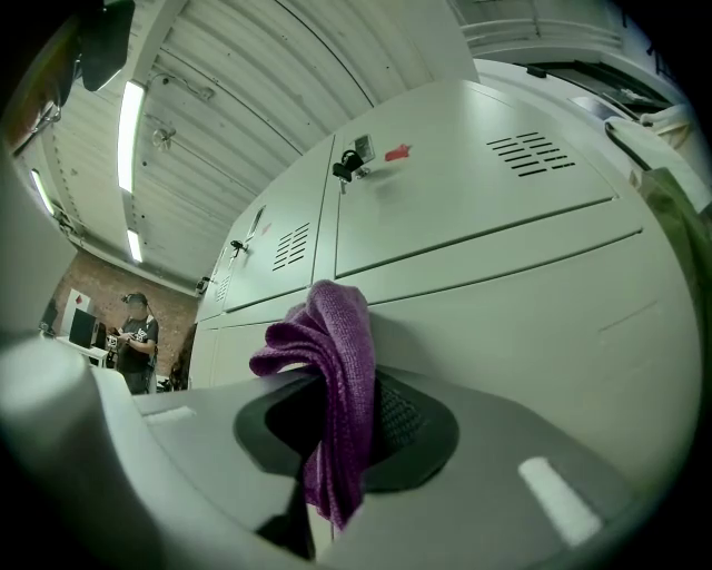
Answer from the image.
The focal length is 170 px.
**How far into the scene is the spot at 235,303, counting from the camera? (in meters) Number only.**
0.279

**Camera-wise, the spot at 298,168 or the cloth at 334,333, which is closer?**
cloth at 334,333

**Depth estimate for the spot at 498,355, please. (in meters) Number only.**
0.071

